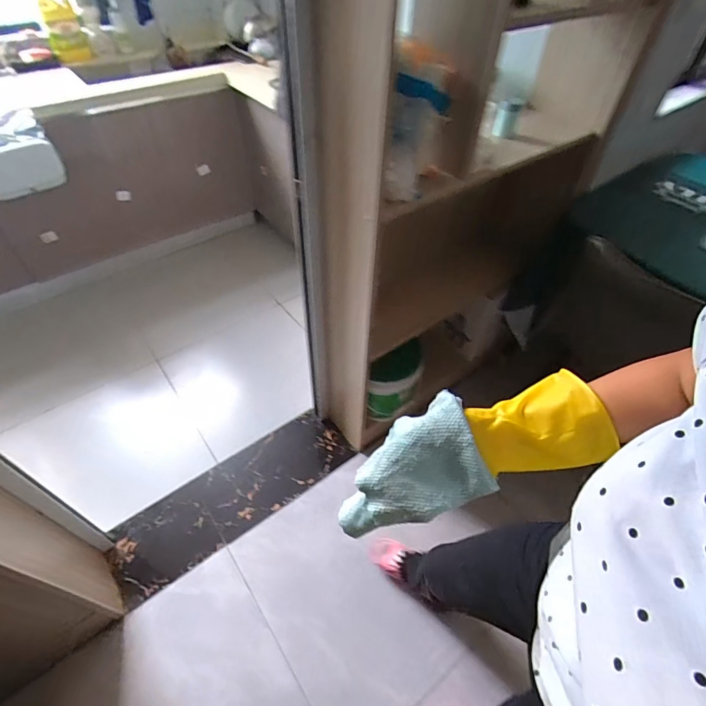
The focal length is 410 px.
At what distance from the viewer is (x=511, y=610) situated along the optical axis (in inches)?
24.36

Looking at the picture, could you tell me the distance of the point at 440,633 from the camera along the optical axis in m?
1.110

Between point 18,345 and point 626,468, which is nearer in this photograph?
point 626,468

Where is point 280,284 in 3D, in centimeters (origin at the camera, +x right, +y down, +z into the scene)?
(-34.7, -32.4, 193.7)

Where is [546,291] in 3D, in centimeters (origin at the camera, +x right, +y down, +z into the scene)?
(68.5, -21.7, 144.3)

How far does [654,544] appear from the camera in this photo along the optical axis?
231mm

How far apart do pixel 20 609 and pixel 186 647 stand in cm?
40.9

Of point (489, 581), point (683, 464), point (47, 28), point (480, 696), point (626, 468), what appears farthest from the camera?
point (47, 28)

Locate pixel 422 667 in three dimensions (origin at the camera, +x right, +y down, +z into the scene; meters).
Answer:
(0.182, 0.824, 1.067)

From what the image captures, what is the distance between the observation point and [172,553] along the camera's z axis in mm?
1255

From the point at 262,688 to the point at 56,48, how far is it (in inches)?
106.49

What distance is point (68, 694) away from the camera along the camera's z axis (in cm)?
101.9

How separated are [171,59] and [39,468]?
190.8 centimetres

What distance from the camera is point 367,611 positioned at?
113.9cm

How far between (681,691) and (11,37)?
260.0 centimetres

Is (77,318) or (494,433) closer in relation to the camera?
(494,433)

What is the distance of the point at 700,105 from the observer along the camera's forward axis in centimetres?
140.9

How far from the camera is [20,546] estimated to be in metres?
0.820

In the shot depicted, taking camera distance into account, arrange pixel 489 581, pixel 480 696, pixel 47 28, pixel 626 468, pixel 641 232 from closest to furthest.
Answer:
pixel 626 468 < pixel 489 581 < pixel 480 696 < pixel 641 232 < pixel 47 28

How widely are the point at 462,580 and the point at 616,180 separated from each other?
4.326 ft

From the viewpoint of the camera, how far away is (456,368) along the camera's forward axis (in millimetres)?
1561

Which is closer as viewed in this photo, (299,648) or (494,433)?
(494,433)

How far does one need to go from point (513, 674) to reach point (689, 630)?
3.480 ft
